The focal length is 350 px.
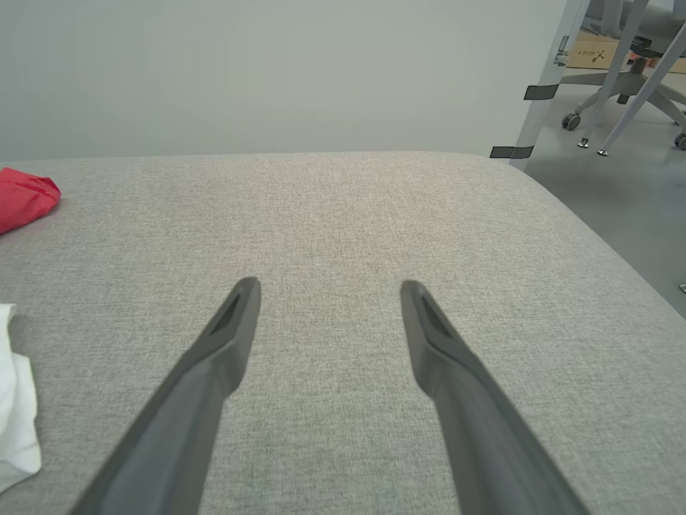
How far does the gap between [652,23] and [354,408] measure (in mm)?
1768

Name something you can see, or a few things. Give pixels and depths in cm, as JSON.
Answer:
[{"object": "pale wall", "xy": [219, 71], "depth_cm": 47.0}, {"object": "office chair", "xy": [639, 64], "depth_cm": 154.5}]

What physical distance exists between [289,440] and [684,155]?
189.0 cm

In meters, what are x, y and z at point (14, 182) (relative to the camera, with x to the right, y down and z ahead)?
(-0.246, -0.056, 0.238)

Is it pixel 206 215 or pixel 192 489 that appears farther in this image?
pixel 206 215

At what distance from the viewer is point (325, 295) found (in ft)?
0.707

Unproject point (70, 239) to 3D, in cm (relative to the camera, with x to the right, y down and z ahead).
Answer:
(-19.6, -1.3, 23.5)

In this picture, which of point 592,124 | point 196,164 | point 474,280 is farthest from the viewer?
point 592,124

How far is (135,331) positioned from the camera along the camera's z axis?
184mm

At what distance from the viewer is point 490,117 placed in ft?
1.821

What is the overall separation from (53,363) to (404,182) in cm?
30.1

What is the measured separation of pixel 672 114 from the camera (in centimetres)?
142.3

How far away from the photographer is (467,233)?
28.1 cm

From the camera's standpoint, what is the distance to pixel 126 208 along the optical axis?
272mm

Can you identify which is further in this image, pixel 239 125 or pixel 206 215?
pixel 239 125

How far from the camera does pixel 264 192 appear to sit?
1.004ft

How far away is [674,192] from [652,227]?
0.280 metres

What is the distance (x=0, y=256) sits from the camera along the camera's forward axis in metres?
0.217
